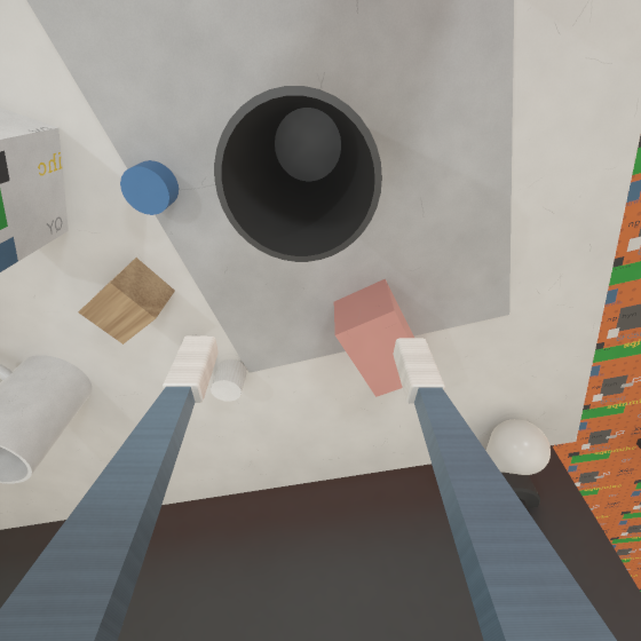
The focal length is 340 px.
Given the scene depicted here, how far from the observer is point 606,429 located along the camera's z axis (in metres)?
1.446

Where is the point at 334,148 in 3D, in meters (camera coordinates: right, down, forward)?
(0.009, -0.113, 0.225)

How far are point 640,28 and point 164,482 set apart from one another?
318mm

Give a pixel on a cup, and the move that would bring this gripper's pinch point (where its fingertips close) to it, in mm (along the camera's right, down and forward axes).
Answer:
[298,173], offset (-10, -110, 111)

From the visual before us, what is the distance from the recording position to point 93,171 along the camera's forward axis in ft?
0.789

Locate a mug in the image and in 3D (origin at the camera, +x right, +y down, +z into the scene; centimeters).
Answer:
(36,411), at (-25.3, 8.1, 30.4)

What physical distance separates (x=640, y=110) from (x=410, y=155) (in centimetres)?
14.3

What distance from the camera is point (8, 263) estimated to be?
0.705 ft

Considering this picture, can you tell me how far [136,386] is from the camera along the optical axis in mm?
368

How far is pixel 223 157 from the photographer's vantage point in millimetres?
140

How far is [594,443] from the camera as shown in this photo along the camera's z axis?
1.503m

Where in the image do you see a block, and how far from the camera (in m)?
(372, 334), 0.260 m

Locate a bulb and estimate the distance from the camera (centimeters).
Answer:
[519, 448], 35.1 centimeters

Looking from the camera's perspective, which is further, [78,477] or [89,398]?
[78,477]

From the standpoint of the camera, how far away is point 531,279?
0.287 m

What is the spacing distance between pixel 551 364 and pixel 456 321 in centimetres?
12.1

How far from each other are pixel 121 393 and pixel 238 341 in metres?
0.159

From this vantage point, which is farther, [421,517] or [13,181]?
[421,517]

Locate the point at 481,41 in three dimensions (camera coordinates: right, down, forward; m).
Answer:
(0.092, -0.159, 0.195)

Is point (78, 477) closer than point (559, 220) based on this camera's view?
No

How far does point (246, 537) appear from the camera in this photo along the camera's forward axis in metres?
0.552

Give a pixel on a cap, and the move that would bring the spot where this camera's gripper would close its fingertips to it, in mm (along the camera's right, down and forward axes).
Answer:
[149, 187], offset (-108, -97, 103)
